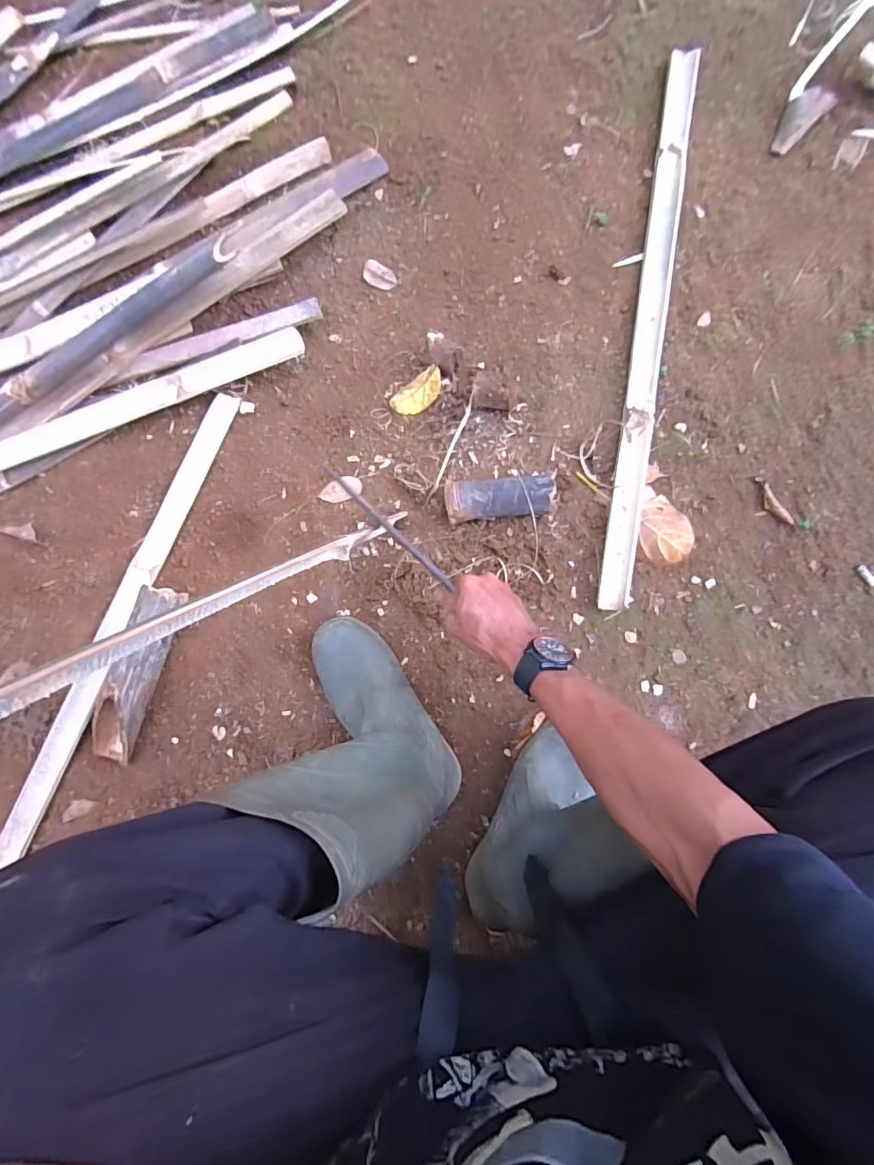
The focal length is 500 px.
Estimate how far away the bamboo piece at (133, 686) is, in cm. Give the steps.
Edges: (165, 588), (103, 758)
Actual span ≈ 22.4 cm
Apparent span = √((165 - 103)² + (758 - 588)²) = 181 px
Distance from the camera = focal length × actual span / apparent span = 500 × 22.4 / 181 = 61.9 cm
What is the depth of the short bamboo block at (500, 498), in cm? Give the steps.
Edges: (444, 502), (556, 492)
Actual span ≈ 14.6 cm
Apparent span = √((556 - 444)² + (502 - 492)²) = 112 px
Distance from the camera = focal length × actual span / apparent span = 500 × 14.6 / 112 = 65.2 cm
